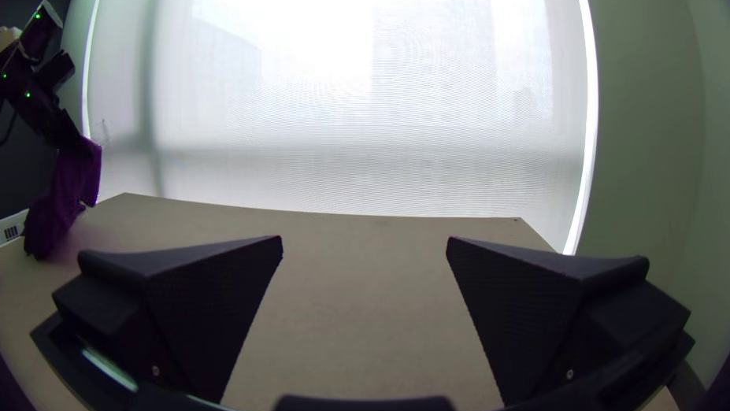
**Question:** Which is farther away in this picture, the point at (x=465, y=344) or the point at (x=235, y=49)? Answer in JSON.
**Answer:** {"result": "point at (x=235, y=49)"}

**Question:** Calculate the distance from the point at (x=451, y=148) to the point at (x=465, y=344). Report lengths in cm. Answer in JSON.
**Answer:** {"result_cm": 47.1}

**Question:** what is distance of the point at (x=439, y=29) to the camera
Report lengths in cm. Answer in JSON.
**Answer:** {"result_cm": 50.6}

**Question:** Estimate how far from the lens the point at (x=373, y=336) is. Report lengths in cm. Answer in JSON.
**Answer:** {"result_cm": 25.1}

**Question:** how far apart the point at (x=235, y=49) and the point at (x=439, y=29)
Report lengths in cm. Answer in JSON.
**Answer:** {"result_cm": 51.9}

